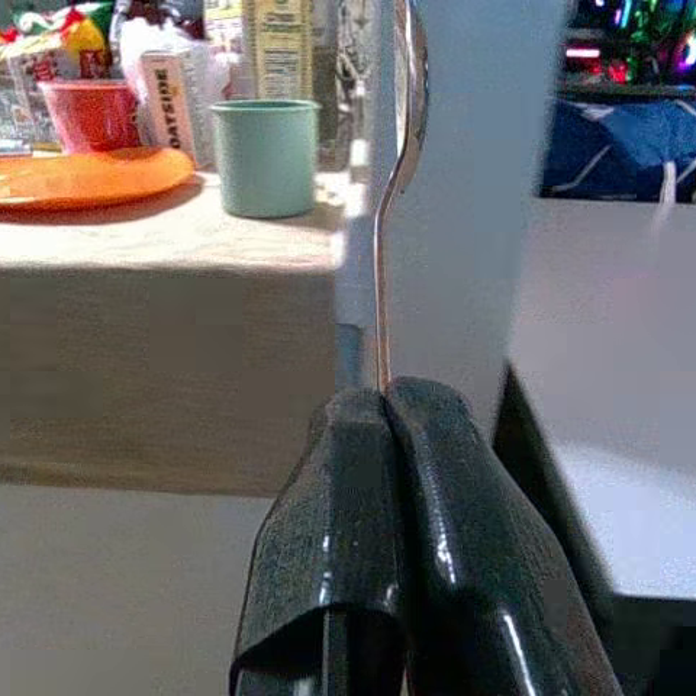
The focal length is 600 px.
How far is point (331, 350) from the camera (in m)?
0.35
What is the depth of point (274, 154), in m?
0.41
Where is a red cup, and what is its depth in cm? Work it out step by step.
Pixel: (93, 115)
Edge pixels: (53, 117), (135, 113)
Size in pixels = √((135 − 53)² + (117 − 113)²) = 82 px
Physical size ≈ 8.8 cm
Distance = focal length × physical size / size in pixels = 600 × 8.8 / 82 = 64.4 cm
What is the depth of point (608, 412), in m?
0.37
